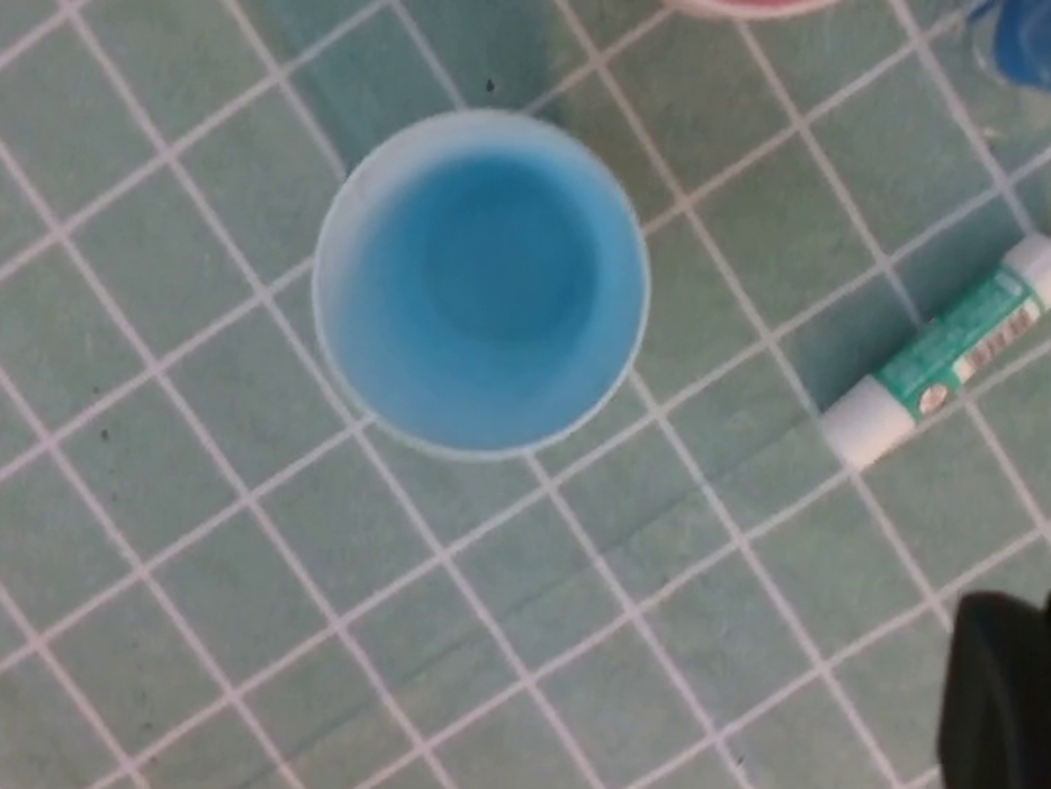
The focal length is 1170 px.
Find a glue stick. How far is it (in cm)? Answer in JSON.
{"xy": [909, 388], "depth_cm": 34.5}
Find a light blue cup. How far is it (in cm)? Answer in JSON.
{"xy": [481, 279], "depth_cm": 34.8}
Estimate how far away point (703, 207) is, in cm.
35.8
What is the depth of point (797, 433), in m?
0.366
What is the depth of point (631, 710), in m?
0.378
